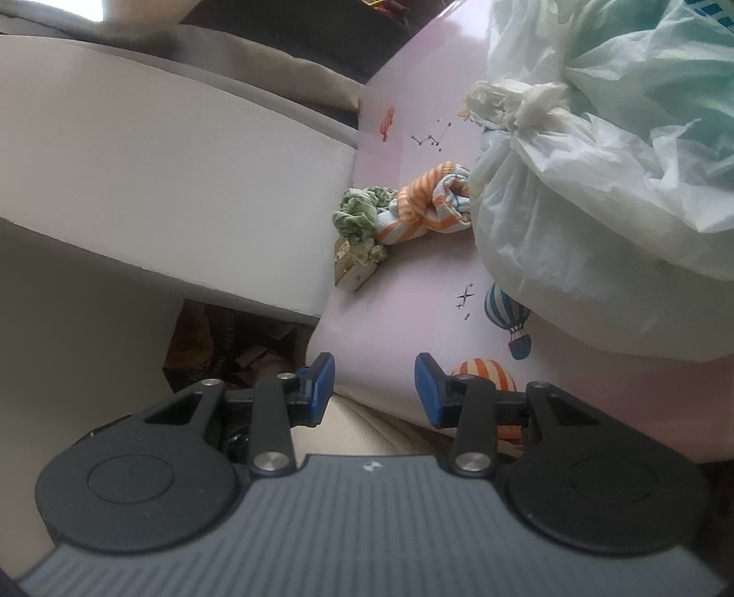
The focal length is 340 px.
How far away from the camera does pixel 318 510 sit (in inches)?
1.83

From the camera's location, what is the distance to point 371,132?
56.9 centimetres

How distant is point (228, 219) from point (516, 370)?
0.434 meters

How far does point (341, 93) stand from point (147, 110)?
1.206 ft

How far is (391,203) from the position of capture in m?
0.343

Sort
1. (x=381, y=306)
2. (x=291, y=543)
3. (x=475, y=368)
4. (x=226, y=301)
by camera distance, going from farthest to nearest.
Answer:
(x=226, y=301)
(x=381, y=306)
(x=475, y=368)
(x=291, y=543)

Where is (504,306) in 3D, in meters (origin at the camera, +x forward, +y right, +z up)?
(0.218, 0.088, -0.008)

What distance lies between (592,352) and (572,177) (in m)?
0.097

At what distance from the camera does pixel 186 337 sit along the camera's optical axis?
2.503ft

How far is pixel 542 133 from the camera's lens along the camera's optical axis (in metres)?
0.117

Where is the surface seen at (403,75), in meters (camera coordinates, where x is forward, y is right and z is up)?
(0.513, 0.053, 0.385)

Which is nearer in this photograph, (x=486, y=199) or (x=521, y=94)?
(x=521, y=94)

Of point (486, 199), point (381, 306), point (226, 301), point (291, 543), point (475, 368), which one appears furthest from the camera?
point (226, 301)

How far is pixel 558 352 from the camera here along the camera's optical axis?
171 millimetres

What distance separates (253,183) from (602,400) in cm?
51.6

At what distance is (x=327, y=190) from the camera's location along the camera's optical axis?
0.567 metres

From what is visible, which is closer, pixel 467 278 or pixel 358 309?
pixel 467 278

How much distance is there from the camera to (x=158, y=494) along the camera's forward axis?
43 mm

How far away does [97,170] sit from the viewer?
0.349 metres

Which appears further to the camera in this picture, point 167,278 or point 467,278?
point 167,278

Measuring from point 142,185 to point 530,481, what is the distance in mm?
527

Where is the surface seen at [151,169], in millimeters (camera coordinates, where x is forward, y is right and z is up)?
(397, -321, 180)

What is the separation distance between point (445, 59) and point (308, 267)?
39.3 centimetres
